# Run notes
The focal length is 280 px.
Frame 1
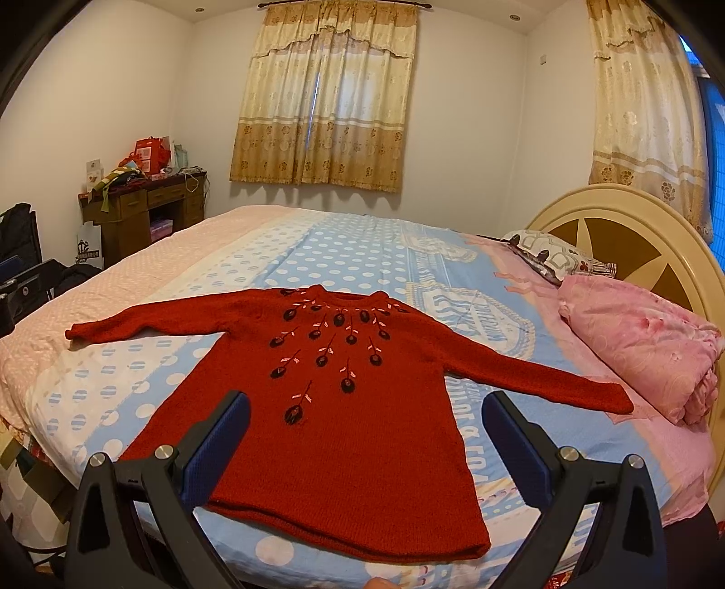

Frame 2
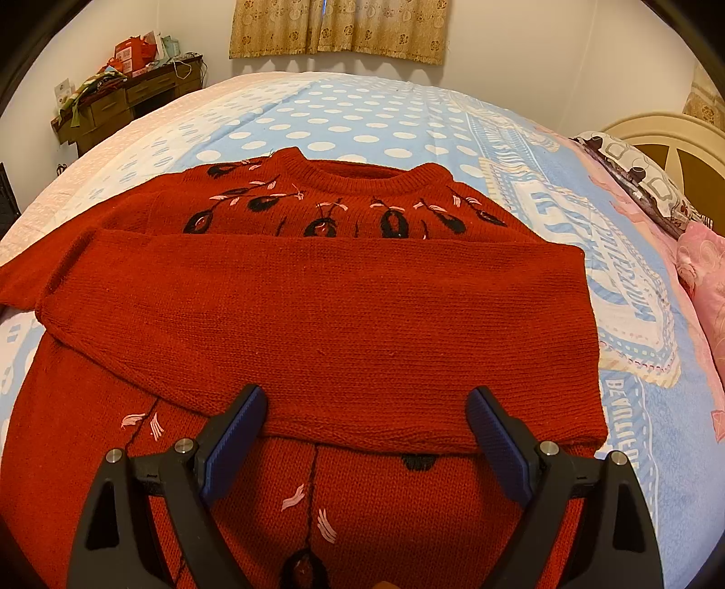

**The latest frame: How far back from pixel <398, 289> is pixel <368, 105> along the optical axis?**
How much farther pixel <368, 105> is than pixel <398, 289> from the camera: 11.6 in.

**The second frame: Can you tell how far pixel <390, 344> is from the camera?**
The scene depth at pixel <390, 344> is 4.9 in.

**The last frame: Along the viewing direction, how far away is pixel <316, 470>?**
Looking through the camera, pixel <316, 470> is about 3.7 in away.

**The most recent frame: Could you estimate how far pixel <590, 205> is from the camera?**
Measured from the camera, pixel <590, 205> is 12.6 in away.

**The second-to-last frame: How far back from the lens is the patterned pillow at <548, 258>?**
The z-distance from the camera to the patterned pillow at <548, 258> is 39.1 in.

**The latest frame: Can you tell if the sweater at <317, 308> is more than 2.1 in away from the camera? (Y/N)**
Y.

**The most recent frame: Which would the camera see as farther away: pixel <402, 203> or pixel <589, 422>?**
Of the pair pixel <402, 203> and pixel <589, 422>, the one farther out is pixel <402, 203>.

